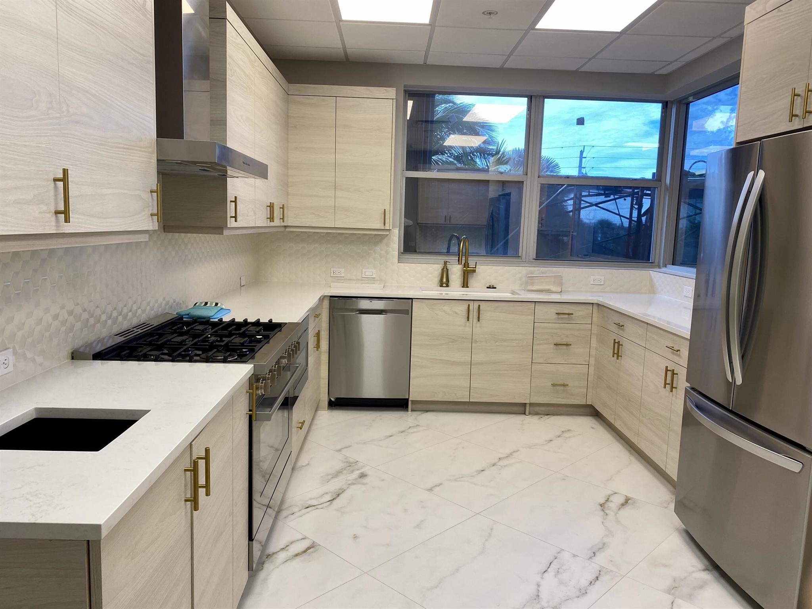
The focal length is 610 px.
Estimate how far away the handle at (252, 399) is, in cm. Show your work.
Endpoints: (253, 383), (253, 420)
Physical size ≈ 13.0 cm
Size in pixels = 420 - 383 = 37 px
Depth = focal length × physical size / size in pixels = 610 × 13.0 / 37 = 214.3 cm
